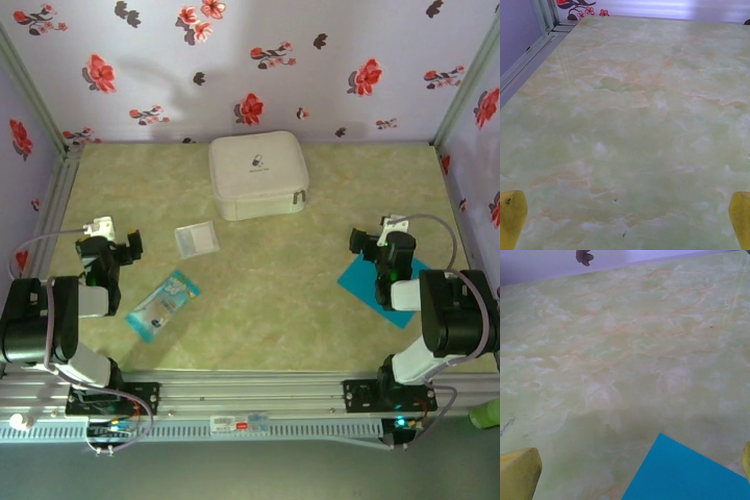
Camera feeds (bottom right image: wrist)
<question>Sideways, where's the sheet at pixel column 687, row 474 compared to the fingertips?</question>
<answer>right: 34 mm</answer>
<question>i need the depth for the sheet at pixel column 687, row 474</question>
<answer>about 140 mm</answer>
